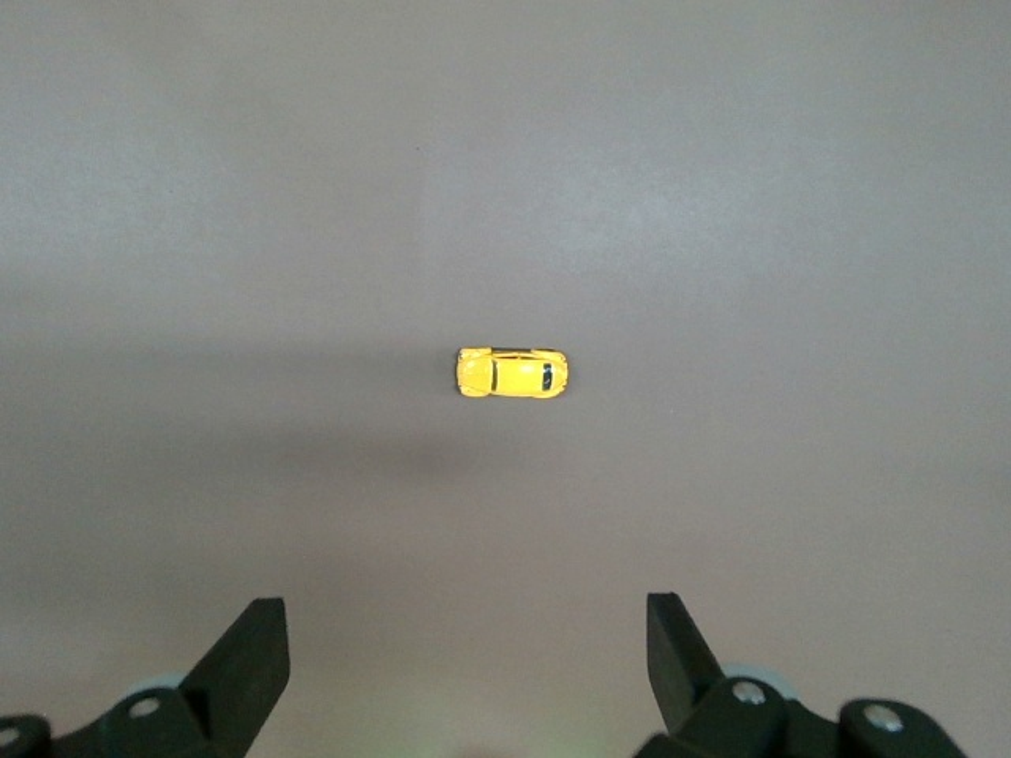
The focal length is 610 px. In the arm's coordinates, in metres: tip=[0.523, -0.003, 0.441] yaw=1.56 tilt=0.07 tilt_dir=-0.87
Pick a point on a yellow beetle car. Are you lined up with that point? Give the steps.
Yellow beetle car: at (511, 371)
Where the gripper would land: (516, 374)
Error right in the image ≈ -0.005 m
Error up in the image ≈ 0.002 m
Image right, in the arm's axes = (cos(yaw), sin(yaw)) = (cos(1.56), sin(1.56)) = (0.011, 1.000)
Image up, in the arm's axes = (-sin(yaw), cos(yaw)) = (-1.000, 0.011)
Move = error right * image right + error up * image up = -0.005 * (0.011, 1.000) + 0.002 * (-1.000, 0.011) = (-0.002, -0.005) m
Target = tip + move = (0.523, -0.003) + (-0.002, -0.005) = (0.521, -0.008) m
Distance to move = sqrt((-0.002)^2 + (-0.005)^2) = 0.005 m
Lined up (within 0.02 m)? 0.005 < 0.02, so yes
